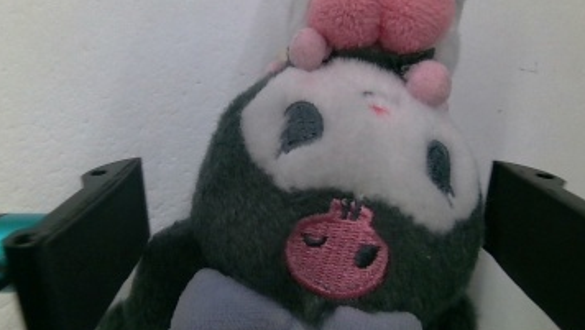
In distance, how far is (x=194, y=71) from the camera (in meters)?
0.12

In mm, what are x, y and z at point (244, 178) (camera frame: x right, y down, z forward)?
(-10, 3, 70)

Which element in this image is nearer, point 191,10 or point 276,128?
point 276,128

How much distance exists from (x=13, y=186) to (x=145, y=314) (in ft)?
0.25

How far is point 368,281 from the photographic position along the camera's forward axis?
0.07m

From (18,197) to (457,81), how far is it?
0.15 m

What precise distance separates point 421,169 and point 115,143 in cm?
9.8

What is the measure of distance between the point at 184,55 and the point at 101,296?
0.09 metres

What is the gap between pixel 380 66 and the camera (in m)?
0.08

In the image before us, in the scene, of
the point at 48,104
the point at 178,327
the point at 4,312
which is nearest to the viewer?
the point at 178,327

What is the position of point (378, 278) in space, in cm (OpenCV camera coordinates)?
(1.6, 2.1, 6.7)

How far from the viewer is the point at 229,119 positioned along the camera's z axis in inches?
3.03

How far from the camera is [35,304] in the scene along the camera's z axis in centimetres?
5.5

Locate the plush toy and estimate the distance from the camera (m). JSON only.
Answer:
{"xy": [340, 179], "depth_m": 0.067}

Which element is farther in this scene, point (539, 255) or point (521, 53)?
point (521, 53)

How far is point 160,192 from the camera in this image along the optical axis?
0.12 metres

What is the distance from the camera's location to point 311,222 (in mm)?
66

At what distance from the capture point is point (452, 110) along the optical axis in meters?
0.13
